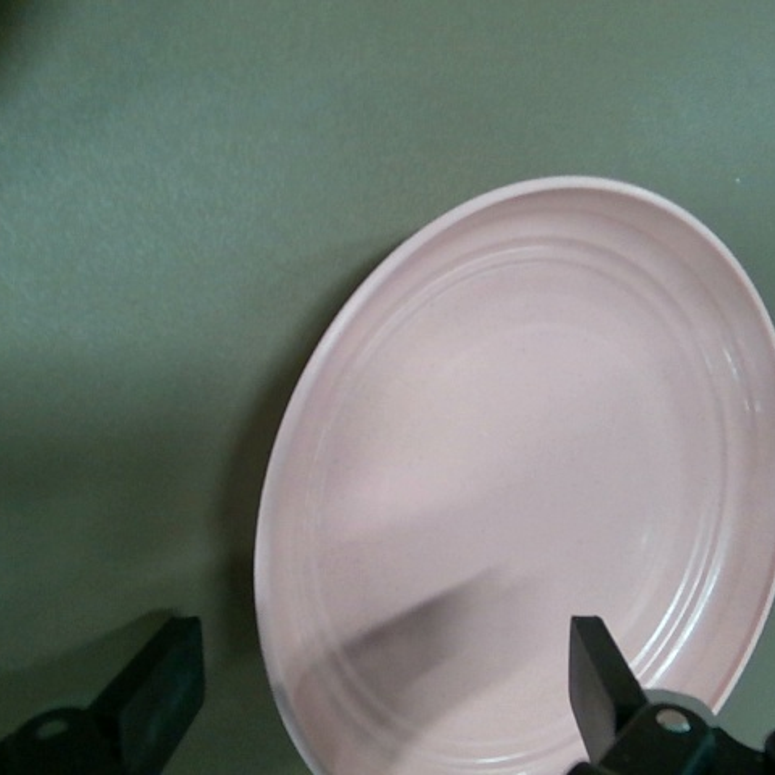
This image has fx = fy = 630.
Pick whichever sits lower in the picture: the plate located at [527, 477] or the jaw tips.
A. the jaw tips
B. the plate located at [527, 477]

A

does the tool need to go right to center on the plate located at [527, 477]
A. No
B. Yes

B

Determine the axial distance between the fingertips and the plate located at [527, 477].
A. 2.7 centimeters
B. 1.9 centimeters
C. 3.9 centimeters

C

